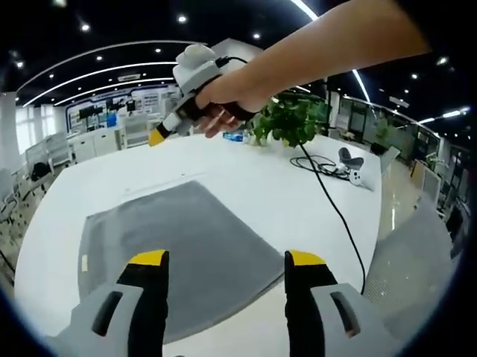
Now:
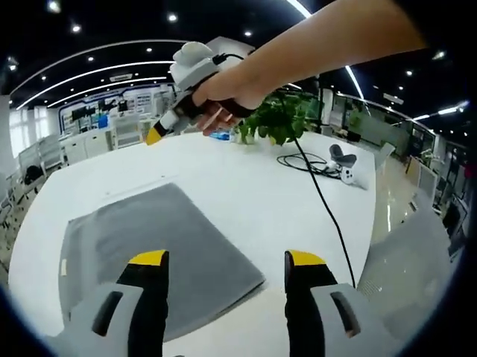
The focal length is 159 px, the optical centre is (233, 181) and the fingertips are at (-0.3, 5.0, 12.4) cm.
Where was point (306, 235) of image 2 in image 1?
[316, 235]
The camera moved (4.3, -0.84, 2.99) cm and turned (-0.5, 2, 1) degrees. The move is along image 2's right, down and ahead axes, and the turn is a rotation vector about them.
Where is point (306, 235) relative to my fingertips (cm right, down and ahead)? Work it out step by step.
In image 1: (316, 235)
Lens distortion: too large to triangulate
Depth ≈ 29.5 cm
Right of the camera ≈ 15.5 cm
Down from the camera ≈ 11.3 cm
Offset = (right, down, depth) - fingertips = (15.5, 11.3, 29.5) - (-0.3, 5.0, 12.4) = (15.8, 6.3, 17.1) cm
Between the fingers? no
